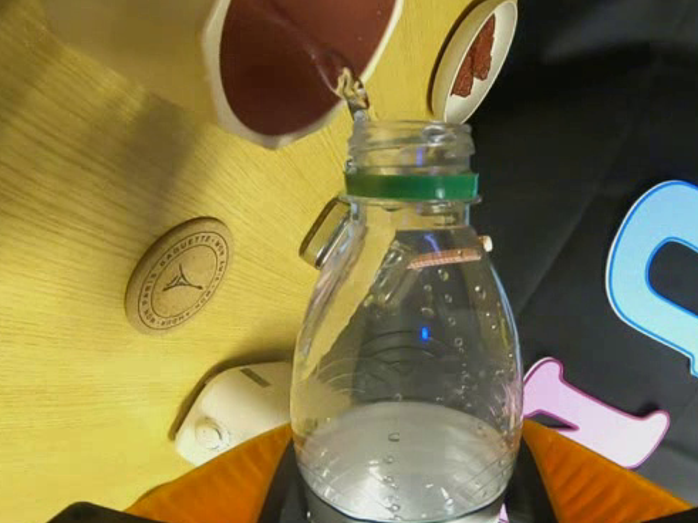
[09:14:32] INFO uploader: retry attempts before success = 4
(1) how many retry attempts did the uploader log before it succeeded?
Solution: it logged 4 retry attempts before success.
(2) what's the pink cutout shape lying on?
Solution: it's lying on the black surface to the right of the wooden table.
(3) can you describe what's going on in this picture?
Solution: clear liquid is being poured from a cup with a reddish inside into a clear plastic bottle, which is held between orange gripper fingers. behind it there's a yellowish wood surface with a round coaster and a few small items. on the right, a blue-edged shape and a pink one lie on a black surface.
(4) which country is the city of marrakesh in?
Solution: marrakesh is in morocco.
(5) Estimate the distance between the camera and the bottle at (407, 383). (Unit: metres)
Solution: 0.099 meters
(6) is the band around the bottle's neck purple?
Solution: no, it's green
